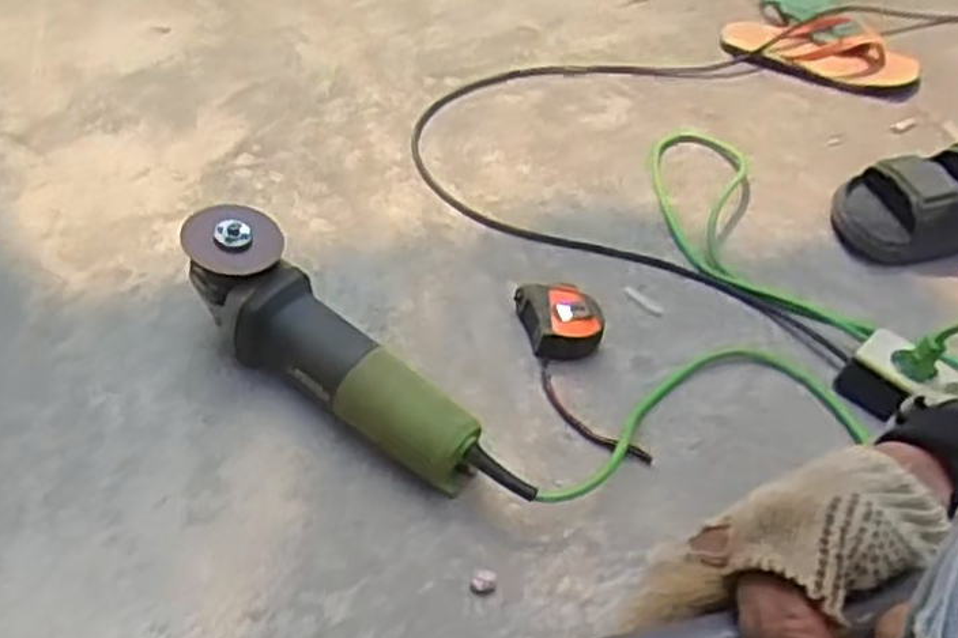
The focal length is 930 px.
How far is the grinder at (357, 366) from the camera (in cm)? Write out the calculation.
Opposite edges: (184, 220), (458, 492)
True size ~ 29.0 cm
Size in the image = sqrt((458 - 184)**2 + (492 - 220)**2) = 386 px
Distance from the camera = focal length * true size / size in the image = 930 * 29.0 / 386 = 69.9 cm
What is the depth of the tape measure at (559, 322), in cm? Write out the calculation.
Opposite edges: (518, 319), (604, 319)
True size ~ 7.3 cm
Size in the image = 604 - 518 = 86 px
Distance from the camera = focal length * true size / size in the image = 930 * 7.3 / 86 = 78.9 cm
